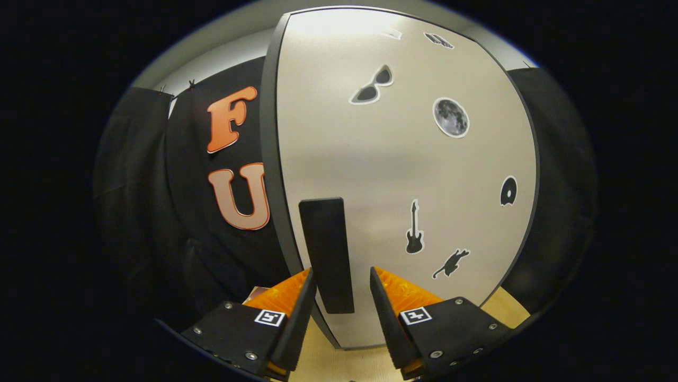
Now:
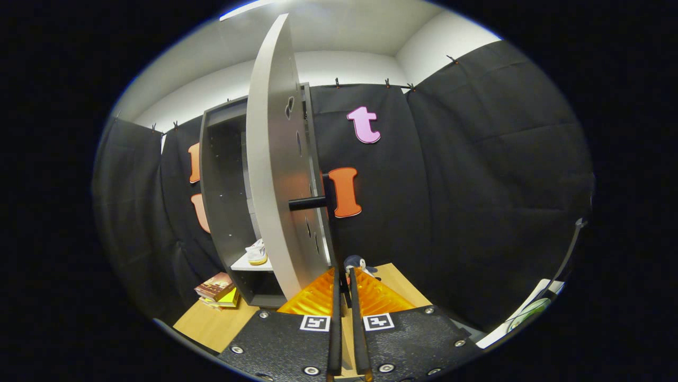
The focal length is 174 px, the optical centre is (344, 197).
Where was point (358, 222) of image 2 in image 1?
hidden
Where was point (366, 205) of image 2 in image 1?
hidden
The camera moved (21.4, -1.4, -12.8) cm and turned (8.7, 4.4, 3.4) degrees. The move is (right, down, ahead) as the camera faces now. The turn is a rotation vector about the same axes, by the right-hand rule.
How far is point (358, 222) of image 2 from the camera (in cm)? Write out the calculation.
In image 1: hidden, so can't triangulate
Estimated depth ~ 92.9 cm
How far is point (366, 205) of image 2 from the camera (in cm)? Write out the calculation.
In image 1: hidden, so can't triangulate
Estimated depth ~ 92.5 cm
